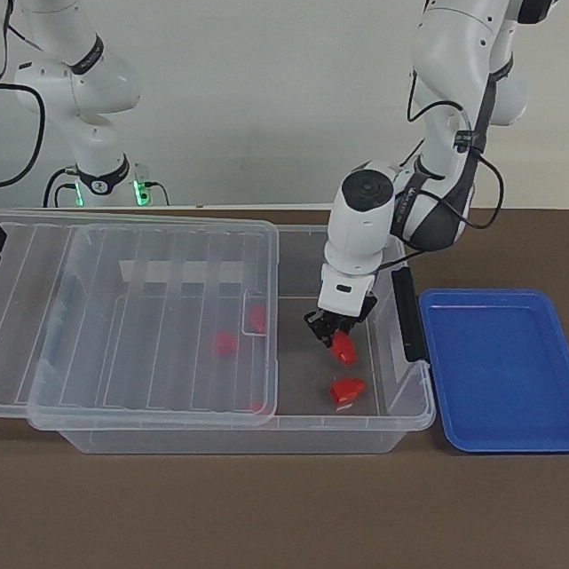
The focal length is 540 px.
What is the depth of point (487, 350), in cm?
103.0
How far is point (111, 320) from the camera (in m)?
0.85
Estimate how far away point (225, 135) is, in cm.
182.4
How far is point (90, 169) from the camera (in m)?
1.25
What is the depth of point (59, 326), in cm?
84.9
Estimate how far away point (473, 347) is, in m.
1.04
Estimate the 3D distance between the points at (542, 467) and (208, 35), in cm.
137.6
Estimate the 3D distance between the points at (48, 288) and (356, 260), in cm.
49.4
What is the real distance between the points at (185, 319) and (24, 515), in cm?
39.3
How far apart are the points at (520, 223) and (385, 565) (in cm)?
81.8
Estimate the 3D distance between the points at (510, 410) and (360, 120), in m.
1.16
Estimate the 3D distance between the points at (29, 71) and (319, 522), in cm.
100.4
